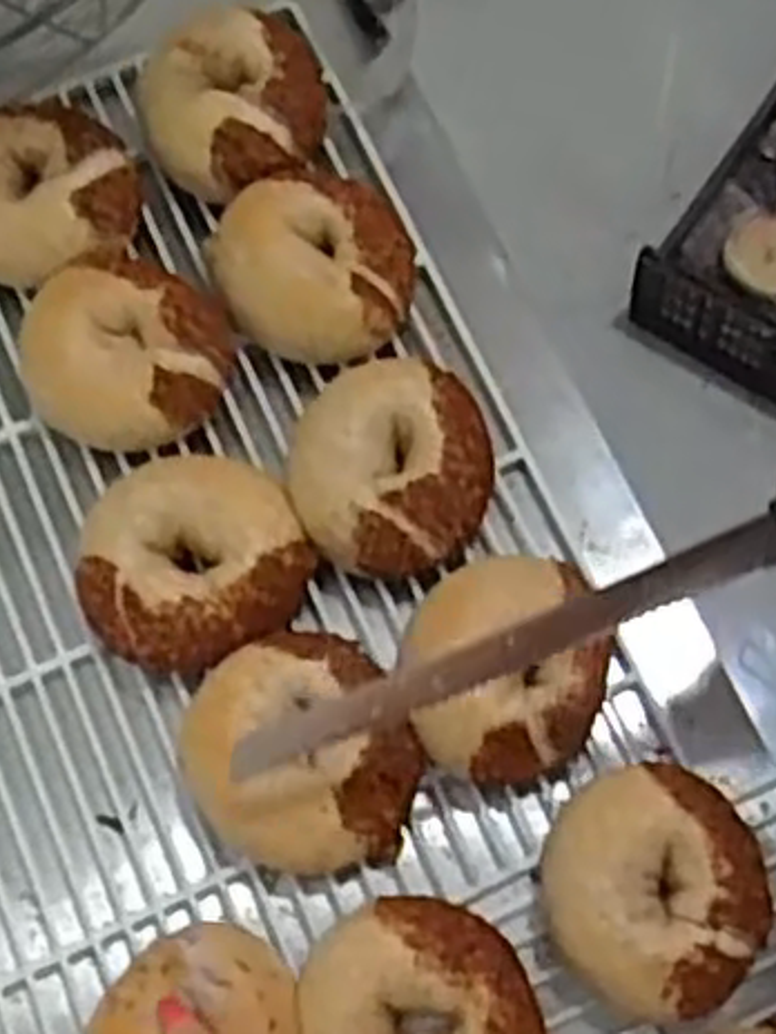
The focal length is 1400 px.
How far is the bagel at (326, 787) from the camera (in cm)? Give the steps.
Edge pixels: (178, 755), (425, 755)
True size: about 12.3 cm
Apparent size = 425 - 178 = 247 px
Distance = focal length * true size / apparent size = 1400 * 12.3 / 247 = 69.7 cm
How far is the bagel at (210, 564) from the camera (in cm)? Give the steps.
Edge pixels: (75, 561), (318, 561)
True size: about 12.4 cm
Apparent size = 318 - 75 = 243 px
Distance = focal length * true size / apparent size = 1400 * 12.4 / 243 = 71.4 cm
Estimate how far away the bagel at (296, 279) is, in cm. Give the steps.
Edge pixels: (207, 267), (415, 267)
True size: about 11.5 cm
Apparent size = 415 - 207 = 208 px
Distance = focal length * true size / apparent size = 1400 * 11.5 / 208 = 77.4 cm
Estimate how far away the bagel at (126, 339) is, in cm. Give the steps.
Edge pixels: (16, 349), (236, 349)
True size: about 11.9 cm
Apparent size = 236 - 16 = 220 px
Distance = focal length * true size / apparent size = 1400 * 11.9 / 220 = 75.7 cm
